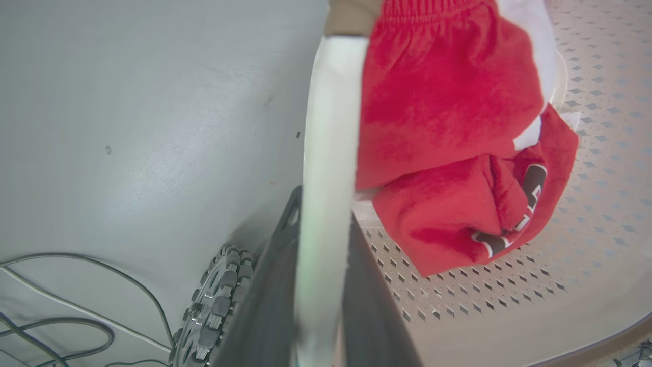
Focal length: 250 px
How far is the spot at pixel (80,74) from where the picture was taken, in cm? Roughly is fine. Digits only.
34
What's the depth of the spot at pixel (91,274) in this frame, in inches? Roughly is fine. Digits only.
17
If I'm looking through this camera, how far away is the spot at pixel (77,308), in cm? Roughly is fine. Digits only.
44
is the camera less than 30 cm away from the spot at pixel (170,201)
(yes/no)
no
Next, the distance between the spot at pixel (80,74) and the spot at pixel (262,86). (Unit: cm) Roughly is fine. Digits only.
25
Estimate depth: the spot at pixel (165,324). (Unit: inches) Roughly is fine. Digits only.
19
